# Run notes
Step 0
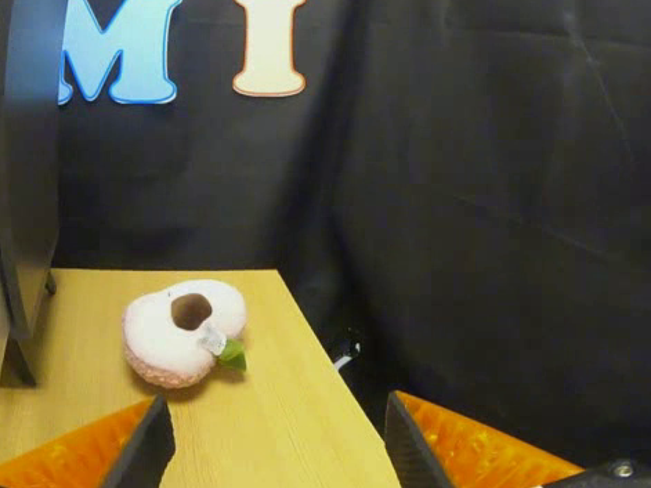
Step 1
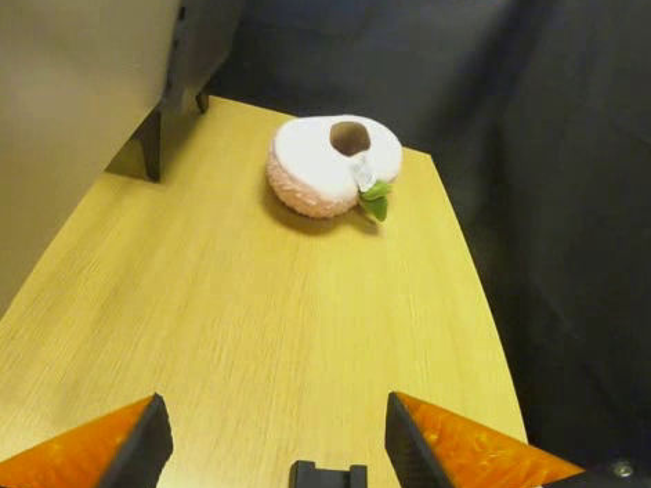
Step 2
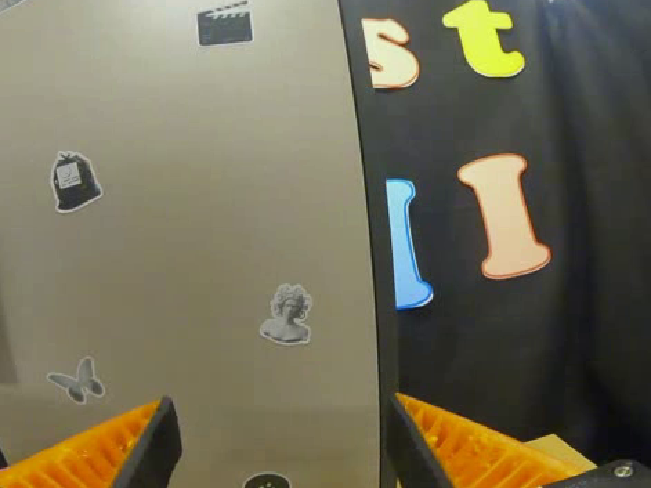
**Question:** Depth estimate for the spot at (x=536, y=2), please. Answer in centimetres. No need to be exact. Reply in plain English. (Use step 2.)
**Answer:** Around 91 centimetres.

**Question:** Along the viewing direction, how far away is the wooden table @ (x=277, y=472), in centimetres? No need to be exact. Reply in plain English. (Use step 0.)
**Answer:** 45 centimetres or so.

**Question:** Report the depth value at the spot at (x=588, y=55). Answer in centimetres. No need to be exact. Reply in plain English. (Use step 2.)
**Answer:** 81 centimetres.

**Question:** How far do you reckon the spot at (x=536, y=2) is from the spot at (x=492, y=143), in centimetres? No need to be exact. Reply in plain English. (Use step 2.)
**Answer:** Close to 52 centimetres.

